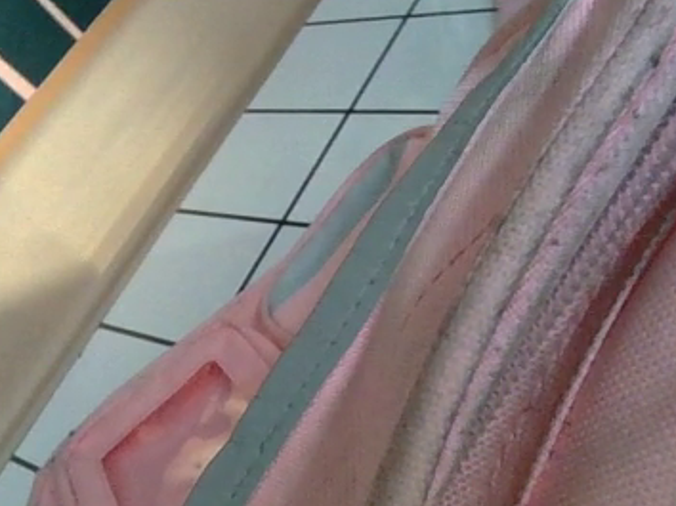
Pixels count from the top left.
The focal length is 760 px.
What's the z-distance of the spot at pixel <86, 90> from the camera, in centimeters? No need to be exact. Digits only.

52

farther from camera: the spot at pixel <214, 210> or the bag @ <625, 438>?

spot at pixel <214, 210>

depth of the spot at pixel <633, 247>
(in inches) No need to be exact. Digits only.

4

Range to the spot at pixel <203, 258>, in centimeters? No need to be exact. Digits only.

50

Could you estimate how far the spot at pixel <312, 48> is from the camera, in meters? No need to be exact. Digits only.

0.61

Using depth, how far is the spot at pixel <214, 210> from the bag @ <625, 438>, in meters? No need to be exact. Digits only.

0.46

